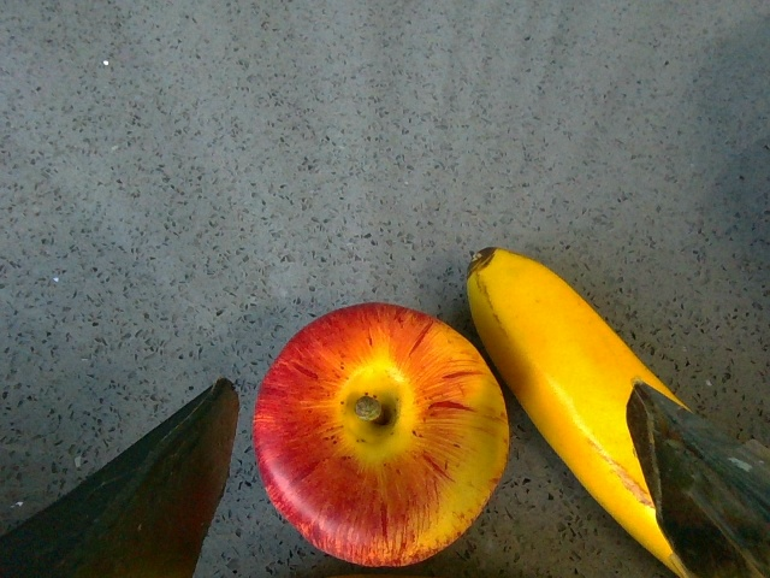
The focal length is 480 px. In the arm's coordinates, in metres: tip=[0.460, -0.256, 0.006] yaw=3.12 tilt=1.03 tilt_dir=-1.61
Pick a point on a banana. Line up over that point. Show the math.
Banana: at (566, 387)
Spot straight below the gripper: (415, 421)
Gap right in the picture ≈ 0.049 m
Gap up in the picture ≈ 0.016 m
Picture right, in the arm's axes = (cos(yaw), sin(yaw)) = (cos(3.12), sin(3.12)) = (-1.000, 0.022)
Picture up, in the arm's axes = (-sin(yaw), cos(yaw)) = (-0.022, -1.000)
Move = gap right * picture right + gap up * picture up = 0.049 * (-1.000, 0.022) + 0.016 * (-0.022, -1.000) = (-0.049, -0.015) m
New position = tip + move = (0.460, -0.256) + (-0.049, -0.015) = (0.411, -0.271) m
Length of the move = sqrt((-0.049)^2 + (-0.015)^2) = 0.051 m
Already lined up (within 0.02 m)? 0.051 >= 0.02, so no
